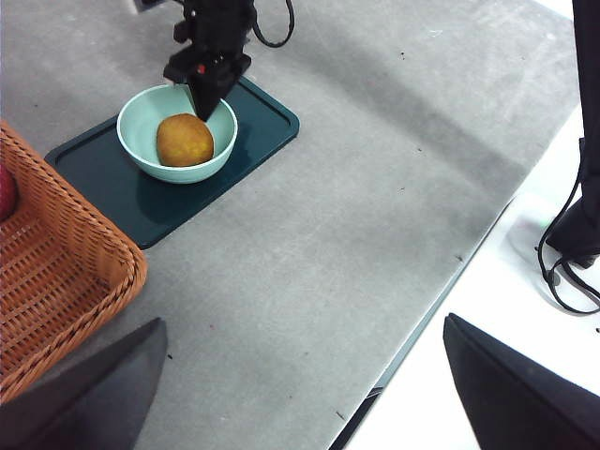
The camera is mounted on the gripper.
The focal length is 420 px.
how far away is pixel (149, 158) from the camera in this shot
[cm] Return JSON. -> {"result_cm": 47.2}
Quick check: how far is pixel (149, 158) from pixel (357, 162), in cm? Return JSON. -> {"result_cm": 24.6}
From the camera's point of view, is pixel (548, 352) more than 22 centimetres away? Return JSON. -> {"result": true}
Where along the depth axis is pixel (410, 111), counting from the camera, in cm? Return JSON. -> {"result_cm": 60.1}
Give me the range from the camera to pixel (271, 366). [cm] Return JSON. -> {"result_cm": 38.7}
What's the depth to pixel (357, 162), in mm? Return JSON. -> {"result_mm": 534}
